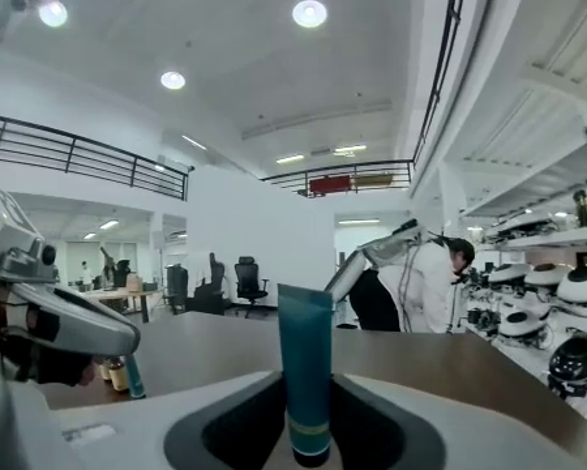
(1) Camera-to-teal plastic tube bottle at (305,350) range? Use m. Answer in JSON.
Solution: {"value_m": 0.08}
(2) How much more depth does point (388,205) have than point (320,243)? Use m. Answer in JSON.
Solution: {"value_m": 0.92}
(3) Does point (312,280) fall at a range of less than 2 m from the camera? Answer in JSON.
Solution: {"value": false}
